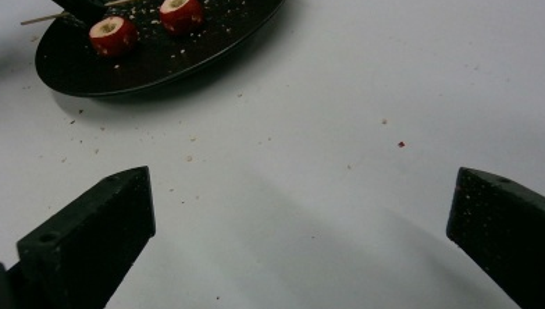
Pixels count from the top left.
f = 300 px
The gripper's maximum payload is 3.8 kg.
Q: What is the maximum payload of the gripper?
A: The gripper's maximum payload is 3.8 kg.
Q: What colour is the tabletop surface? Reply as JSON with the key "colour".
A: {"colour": "white"}
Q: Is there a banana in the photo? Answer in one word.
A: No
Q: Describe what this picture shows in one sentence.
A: A dark plate holding two small red objects with pale tops sits on a white surface scattered with crumbs, with two black gripper jaws reaching in from the sides.
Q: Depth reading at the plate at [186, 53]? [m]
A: about 0.200m
